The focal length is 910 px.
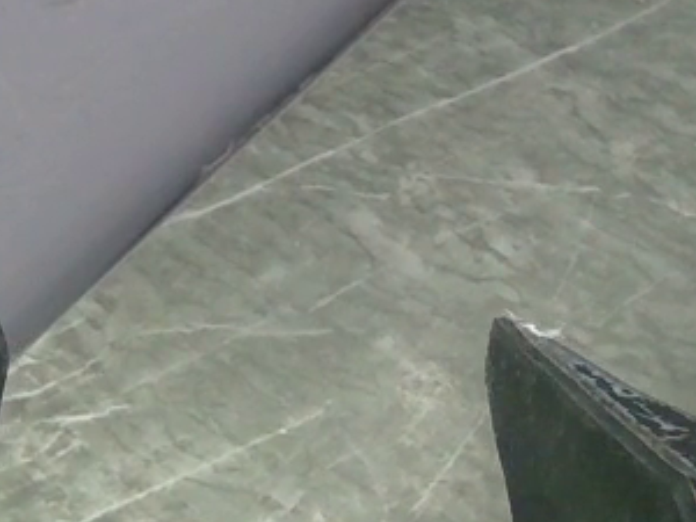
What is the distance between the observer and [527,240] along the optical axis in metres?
0.459

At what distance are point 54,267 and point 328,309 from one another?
14.3cm

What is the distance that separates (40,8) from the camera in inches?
13.67

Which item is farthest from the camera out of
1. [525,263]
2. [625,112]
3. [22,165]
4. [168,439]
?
[625,112]

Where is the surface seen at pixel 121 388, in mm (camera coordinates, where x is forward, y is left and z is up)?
(433, 109, -61)

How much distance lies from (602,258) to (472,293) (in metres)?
0.066

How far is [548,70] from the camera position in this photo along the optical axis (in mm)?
507

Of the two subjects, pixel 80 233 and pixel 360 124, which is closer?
pixel 80 233

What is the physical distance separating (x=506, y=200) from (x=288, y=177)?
11.4 centimetres

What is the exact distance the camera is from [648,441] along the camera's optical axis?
98mm

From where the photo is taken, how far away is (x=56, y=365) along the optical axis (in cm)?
44.0

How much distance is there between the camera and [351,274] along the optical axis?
0.455m

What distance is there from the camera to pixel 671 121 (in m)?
0.488

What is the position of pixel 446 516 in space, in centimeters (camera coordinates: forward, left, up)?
(40.1, -4.2, -11.0)

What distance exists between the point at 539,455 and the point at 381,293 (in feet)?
1.055

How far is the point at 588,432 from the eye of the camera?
11.1cm

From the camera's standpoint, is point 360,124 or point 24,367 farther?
point 360,124

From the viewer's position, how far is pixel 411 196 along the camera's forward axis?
474 millimetres

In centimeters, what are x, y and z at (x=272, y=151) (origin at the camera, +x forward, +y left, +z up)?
(49.1, 4.1, 5.9)

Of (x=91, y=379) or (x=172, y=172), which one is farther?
(x=172, y=172)

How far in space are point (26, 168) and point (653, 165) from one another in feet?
1.018

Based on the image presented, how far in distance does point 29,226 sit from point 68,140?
0.048m

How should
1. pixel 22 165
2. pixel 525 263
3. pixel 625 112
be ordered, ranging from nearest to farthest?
pixel 22 165, pixel 525 263, pixel 625 112
